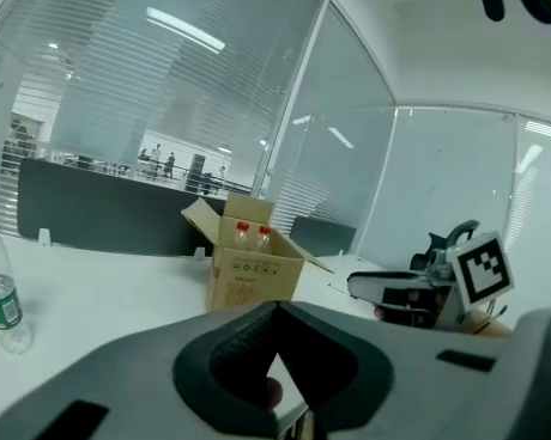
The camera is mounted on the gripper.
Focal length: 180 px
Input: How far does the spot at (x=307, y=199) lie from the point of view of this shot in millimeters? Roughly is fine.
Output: 1017 millimetres.
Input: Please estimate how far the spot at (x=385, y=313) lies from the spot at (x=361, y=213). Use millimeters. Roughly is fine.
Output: 1451 millimetres.
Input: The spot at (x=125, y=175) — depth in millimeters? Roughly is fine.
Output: 494 millimetres.
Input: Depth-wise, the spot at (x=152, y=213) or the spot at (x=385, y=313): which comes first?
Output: The spot at (x=385, y=313).
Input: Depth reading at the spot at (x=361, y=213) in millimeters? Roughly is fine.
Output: 1517 millimetres.
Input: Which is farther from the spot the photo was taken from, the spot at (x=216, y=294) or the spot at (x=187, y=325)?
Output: The spot at (x=216, y=294).
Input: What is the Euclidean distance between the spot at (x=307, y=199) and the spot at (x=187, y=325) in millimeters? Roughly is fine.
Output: 986 millimetres.
